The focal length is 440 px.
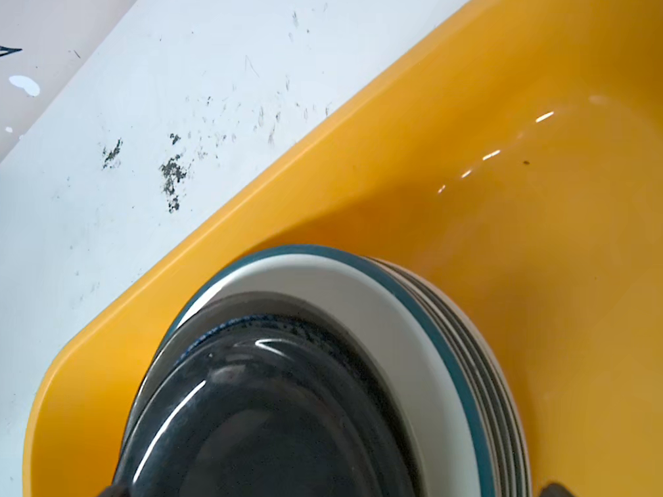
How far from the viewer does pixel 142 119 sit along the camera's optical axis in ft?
1.277

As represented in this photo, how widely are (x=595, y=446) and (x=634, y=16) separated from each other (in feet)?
0.498

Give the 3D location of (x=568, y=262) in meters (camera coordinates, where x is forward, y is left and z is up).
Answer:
(0.194, -0.105, -0.006)

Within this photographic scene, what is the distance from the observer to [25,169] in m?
0.473

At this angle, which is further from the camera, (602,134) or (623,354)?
(602,134)

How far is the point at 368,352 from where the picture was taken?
0.157 m

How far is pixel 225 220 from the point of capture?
20.6 centimetres

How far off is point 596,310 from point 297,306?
125 mm

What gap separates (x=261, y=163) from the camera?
1.002 ft

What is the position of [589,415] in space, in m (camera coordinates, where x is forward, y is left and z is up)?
(0.176, -0.104, -0.063)

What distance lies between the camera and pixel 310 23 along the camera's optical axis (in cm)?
31.8

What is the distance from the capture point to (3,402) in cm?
38.4

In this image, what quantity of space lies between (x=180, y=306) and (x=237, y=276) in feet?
0.157

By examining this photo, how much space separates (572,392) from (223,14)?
1.174 feet

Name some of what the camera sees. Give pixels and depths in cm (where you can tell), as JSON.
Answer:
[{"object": "cream teal-rimmed plate", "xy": [430, 344], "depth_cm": 15.6}, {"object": "glossy black plate", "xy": [286, 480]}]

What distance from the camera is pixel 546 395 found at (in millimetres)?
185

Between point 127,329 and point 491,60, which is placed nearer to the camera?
point 491,60

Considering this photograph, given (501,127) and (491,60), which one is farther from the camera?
(501,127)
